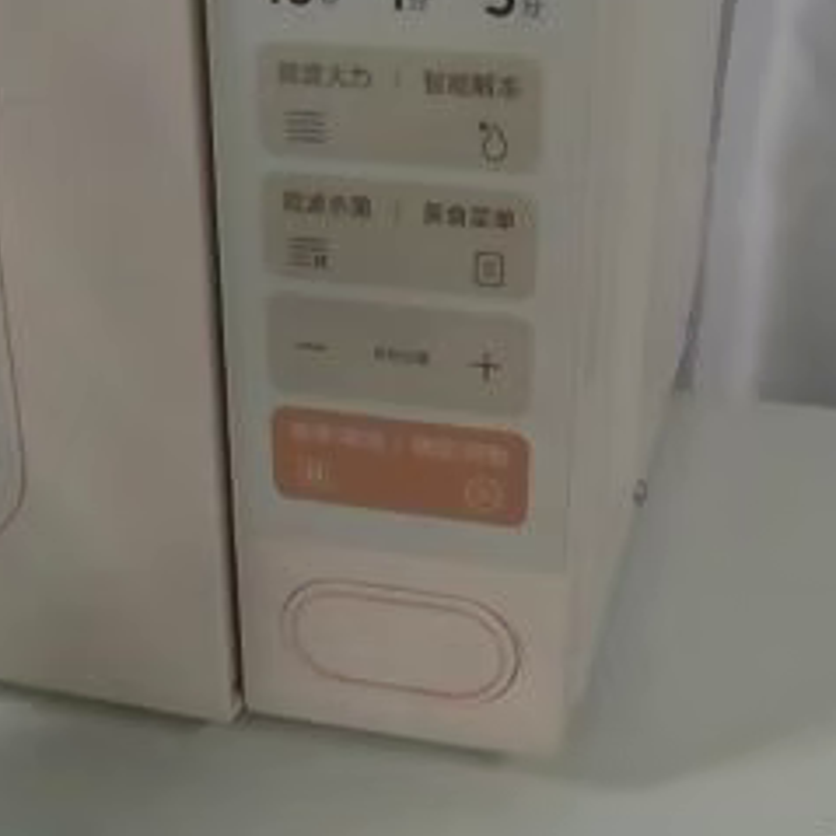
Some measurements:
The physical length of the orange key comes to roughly 2.3 in.
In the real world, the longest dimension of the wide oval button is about 2.2 in.
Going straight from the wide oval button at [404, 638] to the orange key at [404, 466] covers 1.8 in.
